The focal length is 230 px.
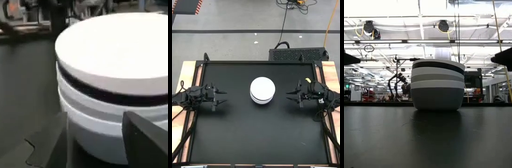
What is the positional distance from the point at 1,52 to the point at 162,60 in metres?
0.52

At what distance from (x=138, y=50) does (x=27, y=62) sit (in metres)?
0.38

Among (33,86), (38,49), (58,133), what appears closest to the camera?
(58,133)

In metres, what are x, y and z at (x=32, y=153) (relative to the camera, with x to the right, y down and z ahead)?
(-0.015, 0.020, 0.065)

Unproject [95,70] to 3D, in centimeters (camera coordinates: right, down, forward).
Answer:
(0.9, -1.1, 18.4)

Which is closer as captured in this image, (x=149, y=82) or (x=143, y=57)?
(x=149, y=82)

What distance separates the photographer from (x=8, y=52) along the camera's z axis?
1.994 ft

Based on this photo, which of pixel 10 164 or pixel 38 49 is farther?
pixel 38 49

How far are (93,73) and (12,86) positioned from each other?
11.72 inches

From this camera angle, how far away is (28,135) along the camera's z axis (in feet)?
1.03

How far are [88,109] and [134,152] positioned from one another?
0.12 metres

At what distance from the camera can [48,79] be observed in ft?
1.49

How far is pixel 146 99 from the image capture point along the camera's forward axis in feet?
0.60

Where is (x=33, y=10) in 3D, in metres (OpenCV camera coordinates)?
(-0.116, -0.168, 0.512)

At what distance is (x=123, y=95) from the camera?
18.3 centimetres

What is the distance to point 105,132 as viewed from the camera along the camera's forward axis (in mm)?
215

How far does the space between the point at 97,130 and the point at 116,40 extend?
0.09 meters

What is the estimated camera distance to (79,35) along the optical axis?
9.85 inches

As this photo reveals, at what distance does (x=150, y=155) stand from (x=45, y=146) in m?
0.04

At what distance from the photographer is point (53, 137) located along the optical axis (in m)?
0.08

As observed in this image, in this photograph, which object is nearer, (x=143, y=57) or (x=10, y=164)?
(x=10, y=164)

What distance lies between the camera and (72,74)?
20.0 cm

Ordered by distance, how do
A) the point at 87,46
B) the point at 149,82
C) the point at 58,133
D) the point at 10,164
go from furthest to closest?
1. the point at 87,46
2. the point at 149,82
3. the point at 58,133
4. the point at 10,164
